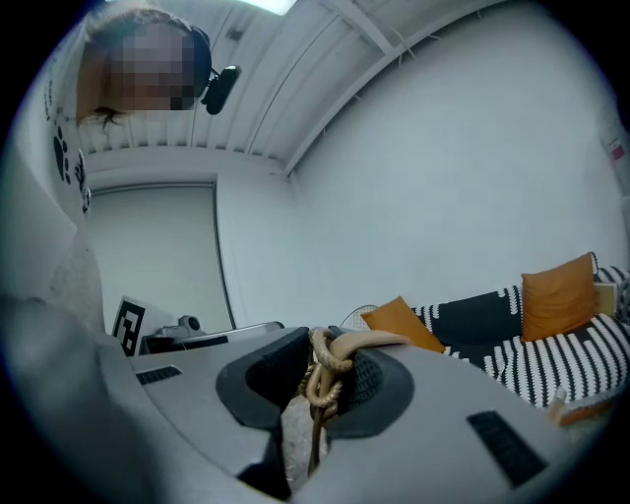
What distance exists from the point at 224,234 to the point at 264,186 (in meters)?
0.941

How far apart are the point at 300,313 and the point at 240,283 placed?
0.799m

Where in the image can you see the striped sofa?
[556, 356]

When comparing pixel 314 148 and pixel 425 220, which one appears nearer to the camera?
pixel 425 220

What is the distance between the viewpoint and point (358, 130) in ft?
4.558

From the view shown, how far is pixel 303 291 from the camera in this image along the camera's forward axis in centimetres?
188.0

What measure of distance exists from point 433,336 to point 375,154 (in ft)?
5.799

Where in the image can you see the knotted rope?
(322, 372)

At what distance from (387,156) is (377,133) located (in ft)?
1.031

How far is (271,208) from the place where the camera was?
196.1 centimetres

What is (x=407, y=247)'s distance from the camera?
3.954ft

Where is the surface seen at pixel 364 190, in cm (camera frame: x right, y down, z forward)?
(51.4, -69.8, 145.6)

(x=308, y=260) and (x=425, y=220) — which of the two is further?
(x=308, y=260)

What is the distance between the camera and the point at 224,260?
4.794 feet

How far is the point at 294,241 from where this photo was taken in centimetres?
201.7

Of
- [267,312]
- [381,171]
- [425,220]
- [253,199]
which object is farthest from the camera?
[253,199]

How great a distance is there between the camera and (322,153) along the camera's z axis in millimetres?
1828

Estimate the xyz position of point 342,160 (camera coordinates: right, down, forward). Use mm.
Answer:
(316, -1165, 1618)

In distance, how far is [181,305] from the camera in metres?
1.264
